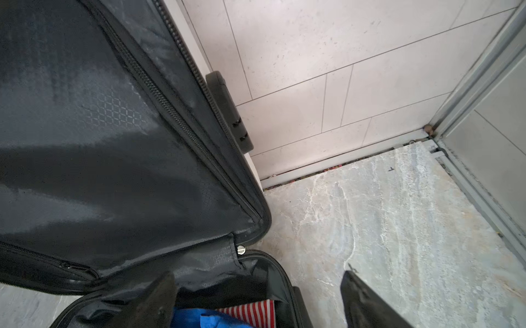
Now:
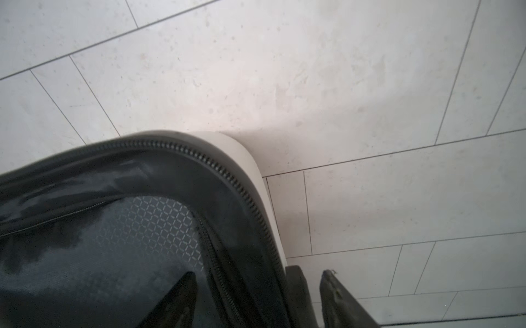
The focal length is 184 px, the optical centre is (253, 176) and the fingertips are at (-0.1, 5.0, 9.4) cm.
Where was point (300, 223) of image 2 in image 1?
[232, 62]
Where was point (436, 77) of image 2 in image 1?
out of view
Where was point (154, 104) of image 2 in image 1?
out of view
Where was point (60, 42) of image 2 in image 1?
out of view
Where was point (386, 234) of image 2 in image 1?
[313, 63]
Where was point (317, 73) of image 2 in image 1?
out of view
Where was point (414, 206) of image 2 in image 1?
[333, 21]
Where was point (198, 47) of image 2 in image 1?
out of view
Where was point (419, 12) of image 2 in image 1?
out of view
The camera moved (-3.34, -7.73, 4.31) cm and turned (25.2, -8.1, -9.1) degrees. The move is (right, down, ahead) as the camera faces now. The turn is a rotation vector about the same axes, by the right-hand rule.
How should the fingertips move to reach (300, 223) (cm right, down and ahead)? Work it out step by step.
Same point in image 1: (232, 62)
Lens distortion: small, but non-square pixels can throw off triangulation
Depth by eye ~ 22.2 cm
Right of the camera ~ 5.6 cm
Down from the camera ~ 5.3 cm
Offset = (right, down, depth) - fingertips = (5.6, 5.3, 22.2) - (-0.1, 5.0, 9.4) = (5.7, 0.3, 12.8) cm
Between the fingers? no
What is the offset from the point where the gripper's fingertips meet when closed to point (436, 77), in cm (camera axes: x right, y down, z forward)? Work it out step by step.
Same point in image 1: out of view, so can't triangulate
Depth by eye ~ 13.7 cm
Right of the camera ~ 13.6 cm
Down from the camera ~ -7.0 cm
Offset = (right, down, depth) - fingertips = (13.6, -7.0, 13.7) - (-0.1, 5.0, 9.4) = (13.7, -12.0, 4.3) cm
Between the fingers? no
